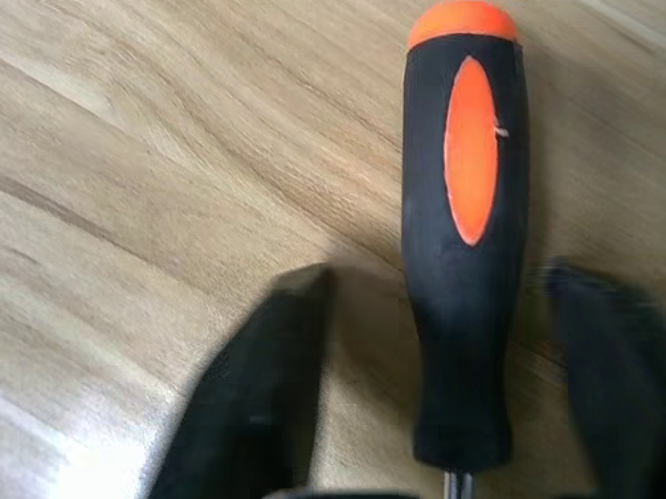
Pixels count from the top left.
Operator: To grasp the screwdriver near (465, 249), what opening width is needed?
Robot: 23mm
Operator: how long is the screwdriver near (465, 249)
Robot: 86mm
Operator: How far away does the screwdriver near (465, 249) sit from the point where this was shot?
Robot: 91mm
